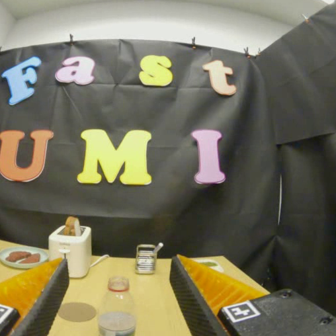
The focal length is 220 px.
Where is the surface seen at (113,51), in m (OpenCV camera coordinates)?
(-0.288, -0.830, 1.124)

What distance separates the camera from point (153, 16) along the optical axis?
5.057ft

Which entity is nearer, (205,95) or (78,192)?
(78,192)

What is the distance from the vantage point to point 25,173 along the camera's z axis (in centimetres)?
90.4

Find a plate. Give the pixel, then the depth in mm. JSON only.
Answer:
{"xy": [23, 257], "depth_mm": 616}

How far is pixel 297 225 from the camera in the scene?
2.980ft

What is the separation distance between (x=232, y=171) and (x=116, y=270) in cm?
74.0

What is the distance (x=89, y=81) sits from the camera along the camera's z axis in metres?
1.061

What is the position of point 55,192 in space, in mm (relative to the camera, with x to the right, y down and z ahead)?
(-515, 129, 903)

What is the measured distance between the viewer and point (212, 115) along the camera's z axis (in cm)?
110.7

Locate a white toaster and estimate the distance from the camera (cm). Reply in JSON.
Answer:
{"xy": [69, 249], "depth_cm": 57.0}

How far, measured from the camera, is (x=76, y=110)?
1014 mm

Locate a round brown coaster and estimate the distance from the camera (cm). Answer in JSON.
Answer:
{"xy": [78, 312], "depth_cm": 35.6}

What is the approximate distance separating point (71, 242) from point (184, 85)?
105.4 centimetres

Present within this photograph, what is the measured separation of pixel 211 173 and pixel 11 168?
1007 millimetres

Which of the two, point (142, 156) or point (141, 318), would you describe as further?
point (142, 156)

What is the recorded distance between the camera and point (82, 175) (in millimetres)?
941

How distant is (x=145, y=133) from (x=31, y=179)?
62.1 centimetres

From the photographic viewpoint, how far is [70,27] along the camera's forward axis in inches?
57.30

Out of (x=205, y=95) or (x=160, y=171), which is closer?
(x=160, y=171)
